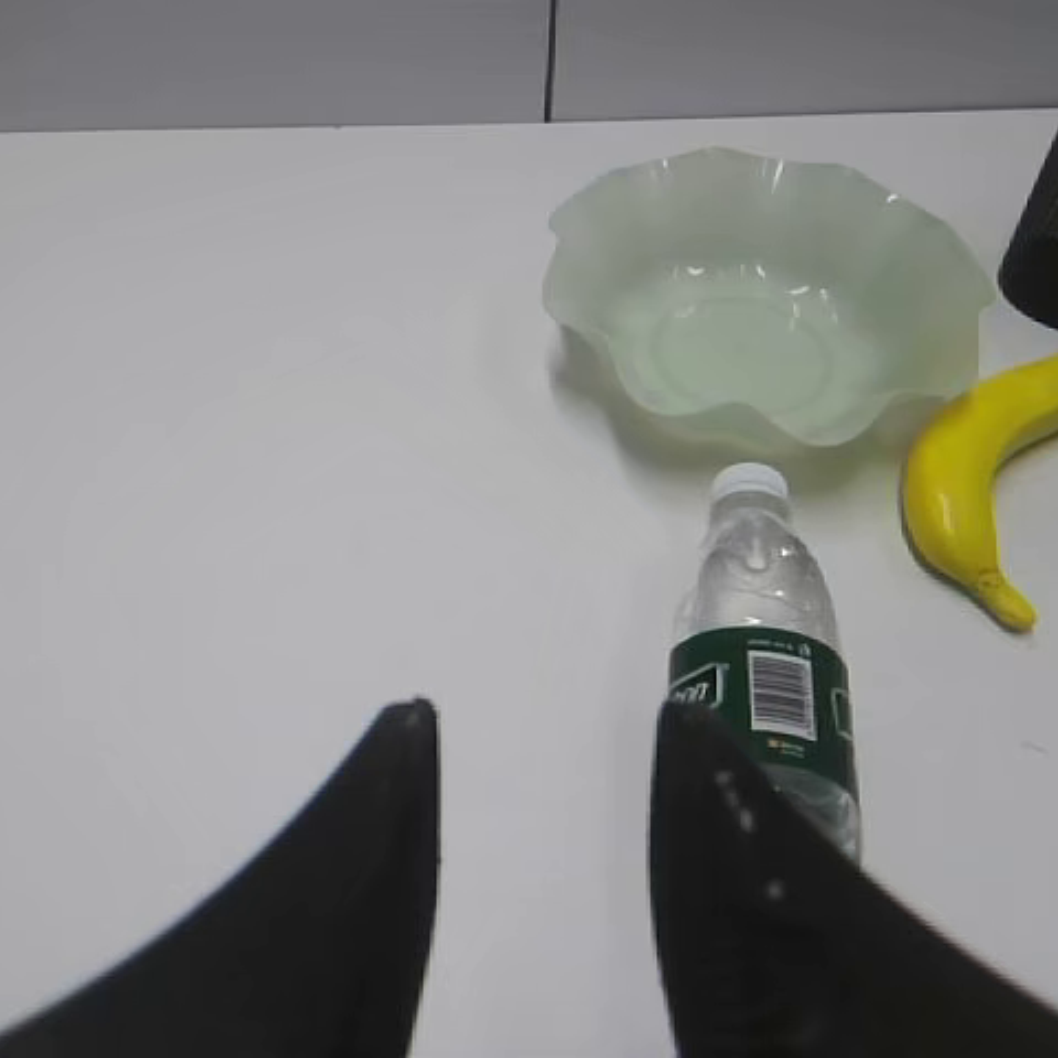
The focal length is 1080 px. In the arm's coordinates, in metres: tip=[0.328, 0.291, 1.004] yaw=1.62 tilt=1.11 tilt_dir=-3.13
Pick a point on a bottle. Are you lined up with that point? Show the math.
Bottle: pixel (768, 662)
Going straight down, the gripper lands: below the picture
Error right in the picture ≈ 0.088 m
Error up in the picture ≈ 0.142 m
Picture right, in the arm's axes = (cos(yaw), sin(yaw)) = (cos(1.62), sin(1.62)) = (-0.049, 0.999)
Picture up, in the arm's axes = (-sin(yaw), cos(yaw)) = (-0.999, -0.049)
Move = error right × picture right + error up × picture up = 0.088 × (-0.049, 0.999) + 0.142 × (-0.999, -0.049) = (-0.146, 0.081) m
Target = tip + move = (0.328, 0.291) + (-0.146, 0.081) = (0.182, 0.372) m
Distance to move = √((-0.146)² + 0.081²) = 0.167 m
Lined up (within 0.02 m)? 0.167 ≥ 0.02, so no
